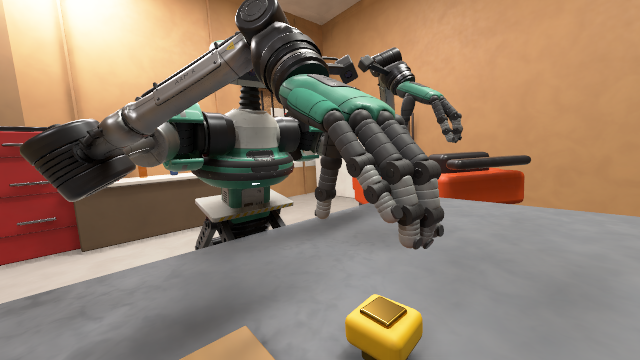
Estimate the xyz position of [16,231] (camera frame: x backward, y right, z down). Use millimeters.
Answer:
(-2760, -3370, 572)

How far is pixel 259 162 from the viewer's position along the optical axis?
0.719 m

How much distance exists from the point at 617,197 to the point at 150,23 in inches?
279.10

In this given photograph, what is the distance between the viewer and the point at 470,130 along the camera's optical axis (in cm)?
414.1

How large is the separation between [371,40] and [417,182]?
6129 mm

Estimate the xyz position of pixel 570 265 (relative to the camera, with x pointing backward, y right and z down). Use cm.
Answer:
(-38.4, 38.7, 13.2)

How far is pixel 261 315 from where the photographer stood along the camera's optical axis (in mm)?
306

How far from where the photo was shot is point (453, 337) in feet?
0.831

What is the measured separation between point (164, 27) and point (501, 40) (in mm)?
5406

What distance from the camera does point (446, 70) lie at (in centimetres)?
431.6

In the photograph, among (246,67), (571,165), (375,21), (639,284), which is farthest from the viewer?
(375,21)

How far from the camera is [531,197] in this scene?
3638 millimetres

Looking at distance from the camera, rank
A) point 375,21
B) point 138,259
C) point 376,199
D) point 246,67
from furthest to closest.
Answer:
point 375,21
point 138,259
point 246,67
point 376,199

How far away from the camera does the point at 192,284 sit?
0.391 meters

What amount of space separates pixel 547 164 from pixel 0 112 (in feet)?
23.801

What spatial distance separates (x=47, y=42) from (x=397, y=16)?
18.377ft

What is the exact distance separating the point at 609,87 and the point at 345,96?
4.550 metres

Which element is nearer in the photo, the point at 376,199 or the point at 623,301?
the point at 376,199

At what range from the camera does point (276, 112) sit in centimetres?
570.1

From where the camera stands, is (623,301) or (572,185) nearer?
(623,301)

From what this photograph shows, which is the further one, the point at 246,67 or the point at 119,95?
the point at 119,95

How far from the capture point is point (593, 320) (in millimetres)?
266

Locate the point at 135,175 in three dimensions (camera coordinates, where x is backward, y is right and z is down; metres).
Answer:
(-4.074, -3.024, -0.074)
